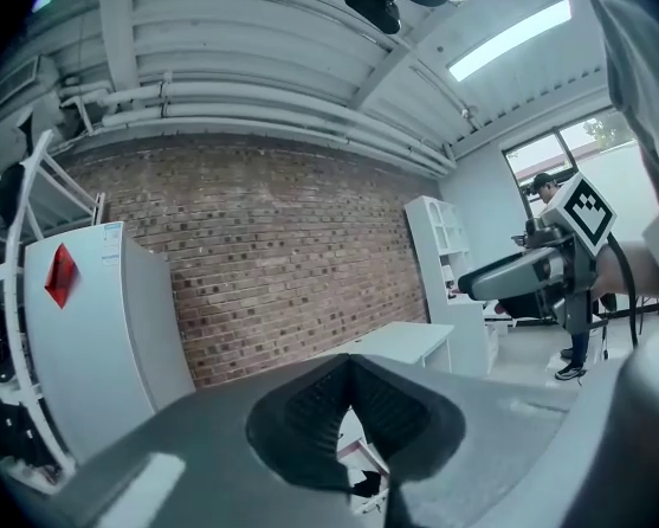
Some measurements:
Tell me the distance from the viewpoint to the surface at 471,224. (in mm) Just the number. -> 2124
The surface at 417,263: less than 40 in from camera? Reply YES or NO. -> NO.
